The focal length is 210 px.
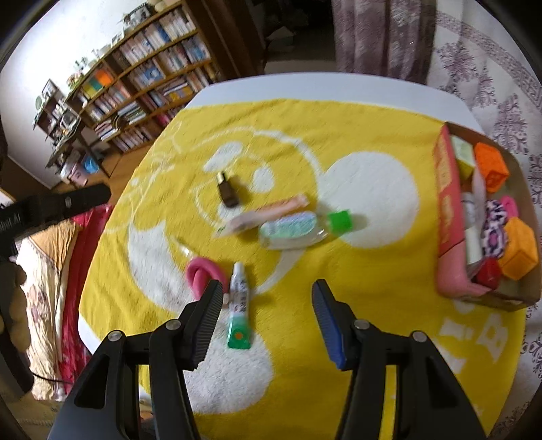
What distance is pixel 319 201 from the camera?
0.19 m

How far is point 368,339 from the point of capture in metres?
0.07

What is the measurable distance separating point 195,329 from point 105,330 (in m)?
0.24

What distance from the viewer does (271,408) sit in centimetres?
12.6

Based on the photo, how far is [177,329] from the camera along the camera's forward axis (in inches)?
2.91

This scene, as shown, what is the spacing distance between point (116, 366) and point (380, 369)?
0.09 m

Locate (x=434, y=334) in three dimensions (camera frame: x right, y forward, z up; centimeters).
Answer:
(13.4, 11.3, -8.6)

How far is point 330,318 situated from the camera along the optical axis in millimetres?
86

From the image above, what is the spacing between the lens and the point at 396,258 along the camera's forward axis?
151 millimetres

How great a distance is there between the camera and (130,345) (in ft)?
0.21

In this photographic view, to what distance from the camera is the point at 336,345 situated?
73mm

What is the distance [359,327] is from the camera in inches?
2.92

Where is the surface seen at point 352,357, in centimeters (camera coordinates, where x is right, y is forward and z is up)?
(3.1, 6.3, -4.9)

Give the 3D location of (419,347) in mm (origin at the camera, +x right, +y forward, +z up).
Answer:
(61, 58, -48)
